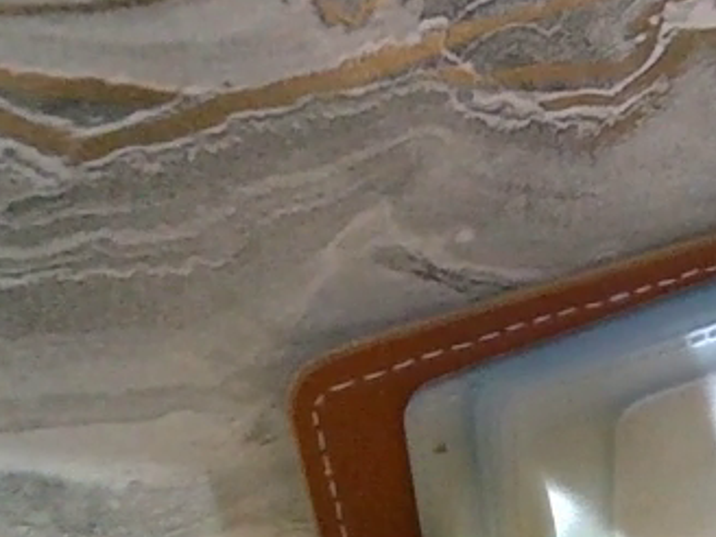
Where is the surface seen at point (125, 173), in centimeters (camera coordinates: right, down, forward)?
(-1.9, -0.8, 7.5)

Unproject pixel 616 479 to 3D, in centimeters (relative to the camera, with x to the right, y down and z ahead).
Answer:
(2.8, 2.3, 9.0)

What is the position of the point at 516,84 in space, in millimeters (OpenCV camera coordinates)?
(15, -17, 80)

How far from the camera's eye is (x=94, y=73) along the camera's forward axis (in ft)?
0.235

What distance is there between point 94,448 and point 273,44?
0.137ft

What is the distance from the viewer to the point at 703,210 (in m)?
0.090

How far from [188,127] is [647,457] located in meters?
0.058

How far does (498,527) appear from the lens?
0.089 meters

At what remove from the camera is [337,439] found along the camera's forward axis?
0.086 meters

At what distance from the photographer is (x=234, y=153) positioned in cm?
7.7

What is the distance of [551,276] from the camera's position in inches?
3.52

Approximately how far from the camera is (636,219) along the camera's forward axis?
8.9cm

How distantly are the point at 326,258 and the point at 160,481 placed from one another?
1.11 inches

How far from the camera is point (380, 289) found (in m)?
0.085

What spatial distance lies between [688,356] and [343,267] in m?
0.038

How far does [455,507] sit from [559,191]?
3.4cm

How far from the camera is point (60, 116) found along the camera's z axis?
0.072m

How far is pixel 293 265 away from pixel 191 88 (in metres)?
0.019
